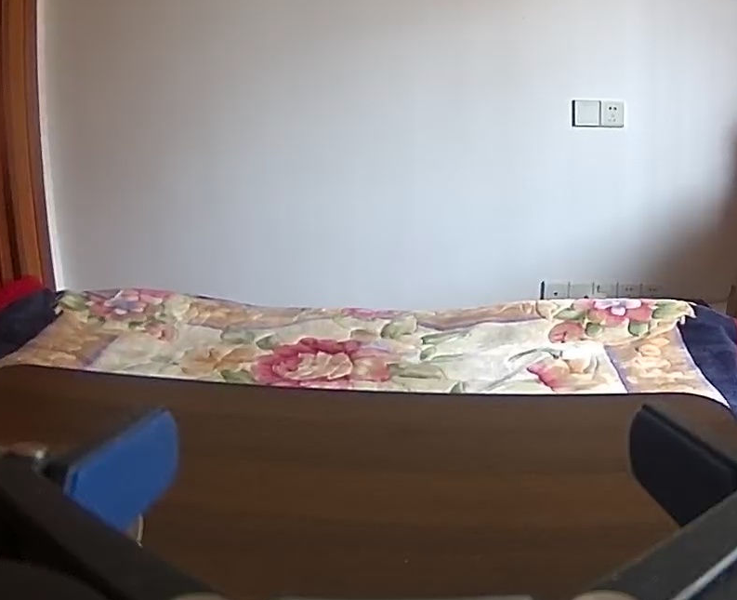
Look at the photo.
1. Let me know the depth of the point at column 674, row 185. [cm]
212.3 cm.
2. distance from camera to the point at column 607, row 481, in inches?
16.8 in.
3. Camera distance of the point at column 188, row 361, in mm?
1312 mm.
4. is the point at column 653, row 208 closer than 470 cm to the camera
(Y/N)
Y.
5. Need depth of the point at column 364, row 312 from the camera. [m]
1.583 m.
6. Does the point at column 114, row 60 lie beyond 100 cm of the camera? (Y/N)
Y.
